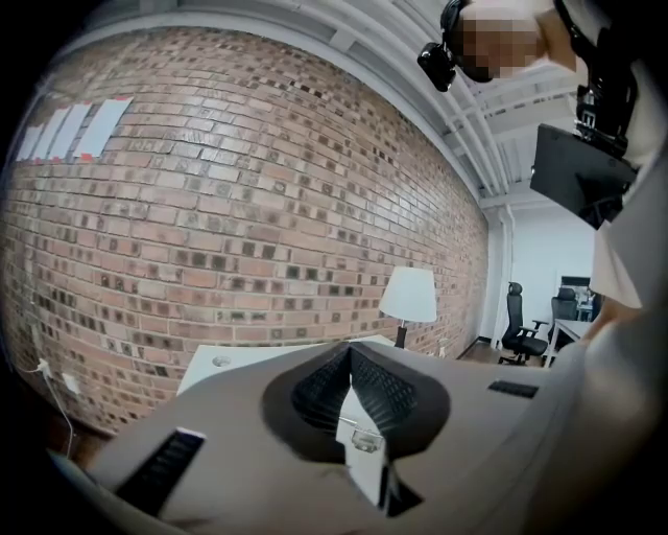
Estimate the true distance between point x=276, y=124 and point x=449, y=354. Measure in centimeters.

It comes to 227 centimeters.

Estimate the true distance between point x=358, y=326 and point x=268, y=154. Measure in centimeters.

It comes to 83 centimeters.

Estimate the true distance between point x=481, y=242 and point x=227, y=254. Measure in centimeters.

It comes to 284 centimeters.

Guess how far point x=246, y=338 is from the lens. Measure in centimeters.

Depth: 47 centimeters.

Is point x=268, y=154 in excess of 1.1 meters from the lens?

no

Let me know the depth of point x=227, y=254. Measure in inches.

17 inches.

